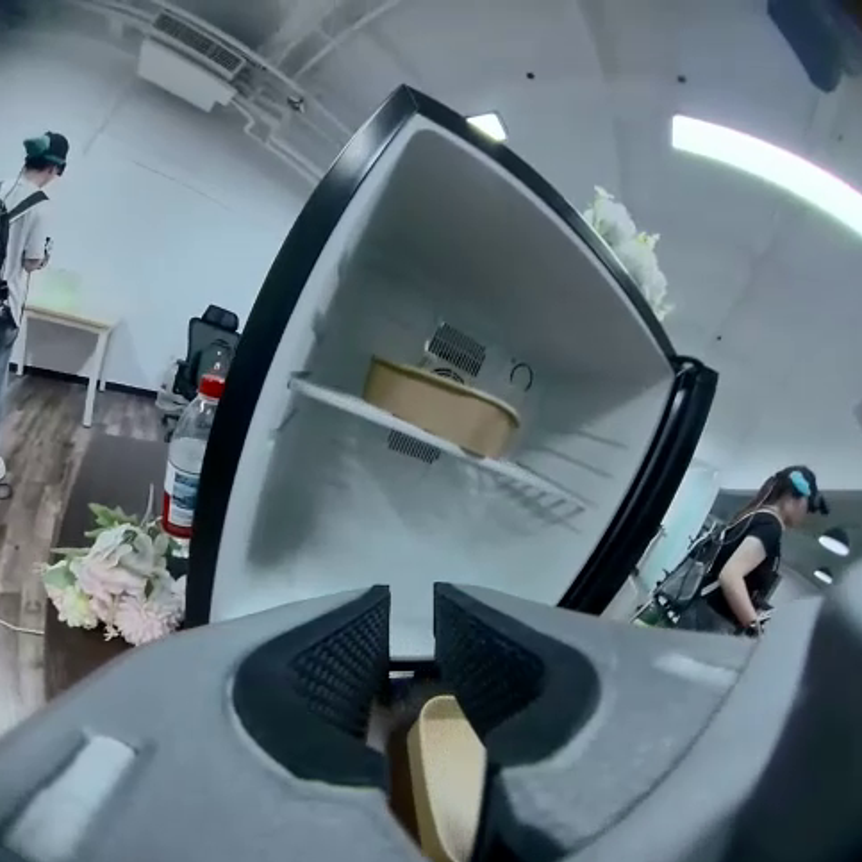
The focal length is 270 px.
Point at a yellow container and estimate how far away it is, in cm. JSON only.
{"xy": [443, 407], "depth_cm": 22.5}
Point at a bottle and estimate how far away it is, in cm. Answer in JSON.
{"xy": [190, 468], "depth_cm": 24.2}
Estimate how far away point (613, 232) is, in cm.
18.7
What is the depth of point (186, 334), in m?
2.04
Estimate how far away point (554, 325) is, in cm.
29.7
